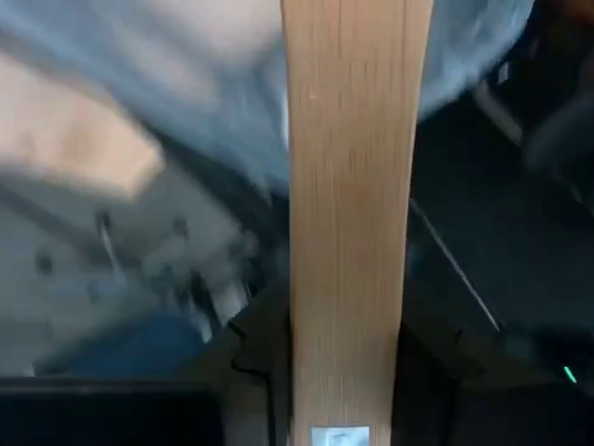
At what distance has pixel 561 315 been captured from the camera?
154.6 cm

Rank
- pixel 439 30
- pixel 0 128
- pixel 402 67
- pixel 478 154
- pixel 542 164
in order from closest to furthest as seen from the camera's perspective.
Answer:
pixel 402 67 → pixel 439 30 → pixel 0 128 → pixel 542 164 → pixel 478 154

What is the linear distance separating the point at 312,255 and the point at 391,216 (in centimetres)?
1.6

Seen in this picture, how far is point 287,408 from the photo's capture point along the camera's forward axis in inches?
3.18

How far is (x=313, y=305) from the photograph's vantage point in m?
0.074

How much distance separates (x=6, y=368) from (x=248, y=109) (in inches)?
20.46

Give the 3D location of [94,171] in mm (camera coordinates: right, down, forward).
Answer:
(-209, -53, 411)

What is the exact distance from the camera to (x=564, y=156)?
1.412 meters

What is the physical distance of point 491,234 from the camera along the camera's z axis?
5.660 feet

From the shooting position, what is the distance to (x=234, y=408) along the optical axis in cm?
4.0

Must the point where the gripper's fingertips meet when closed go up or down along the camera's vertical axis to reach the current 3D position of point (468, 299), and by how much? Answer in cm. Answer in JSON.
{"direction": "down", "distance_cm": 30.6}

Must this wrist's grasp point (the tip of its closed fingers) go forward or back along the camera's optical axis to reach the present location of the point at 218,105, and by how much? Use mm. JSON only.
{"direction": "forward", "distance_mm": 137}

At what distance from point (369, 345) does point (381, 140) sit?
0.124 ft

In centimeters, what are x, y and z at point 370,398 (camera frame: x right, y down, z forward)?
(1.4, 3.4, 7.8)

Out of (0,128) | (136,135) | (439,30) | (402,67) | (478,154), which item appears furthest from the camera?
(478,154)

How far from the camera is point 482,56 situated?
26.8 centimetres

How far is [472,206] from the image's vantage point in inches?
70.54

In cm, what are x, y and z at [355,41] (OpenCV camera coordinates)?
(0.9, -2.8, 6.2)

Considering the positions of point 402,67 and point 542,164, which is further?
point 542,164

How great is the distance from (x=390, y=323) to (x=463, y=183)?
6.292 feet

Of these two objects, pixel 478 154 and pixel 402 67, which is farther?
pixel 478 154

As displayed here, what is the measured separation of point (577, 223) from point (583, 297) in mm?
289

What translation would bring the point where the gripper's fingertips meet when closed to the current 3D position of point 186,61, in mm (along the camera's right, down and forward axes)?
(-105, -160, 236)

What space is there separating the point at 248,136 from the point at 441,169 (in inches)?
70.97

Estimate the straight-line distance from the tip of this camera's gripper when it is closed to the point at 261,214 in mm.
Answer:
143

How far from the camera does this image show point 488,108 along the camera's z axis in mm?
1874

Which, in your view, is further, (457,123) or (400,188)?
(457,123)
